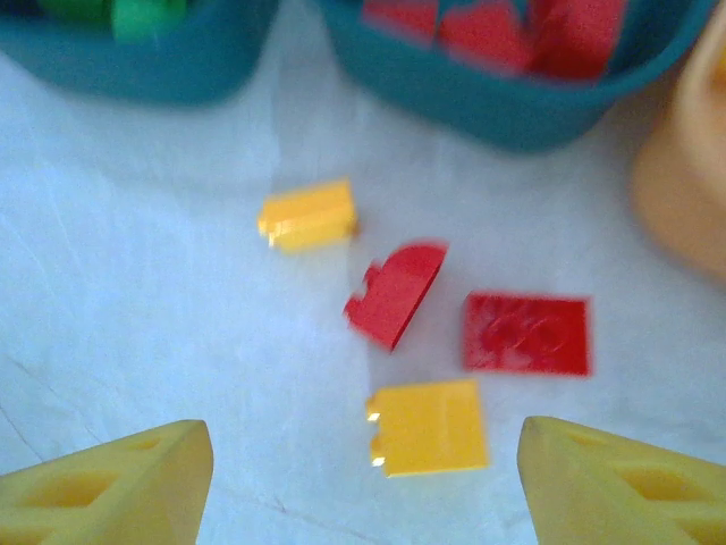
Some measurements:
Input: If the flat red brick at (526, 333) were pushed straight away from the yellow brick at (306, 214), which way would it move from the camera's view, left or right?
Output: right
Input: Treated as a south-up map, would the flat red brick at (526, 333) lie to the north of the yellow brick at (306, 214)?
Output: yes
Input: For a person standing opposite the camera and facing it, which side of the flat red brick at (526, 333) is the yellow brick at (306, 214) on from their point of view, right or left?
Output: right
